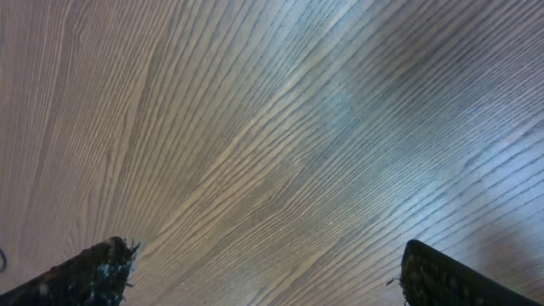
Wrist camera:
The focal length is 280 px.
[request] Is the spot at (111,36) set back farther from the camera than the spot at (246,237)? Return a boolean.
[reply] False
[request] Estimate the distance between the camera and the spot at (288,88). [centimetres]
[reply] ~26cm.
[request] What's the camera depth reading for the spot at (252,115)? [centimetres]
[reply] ~28cm.
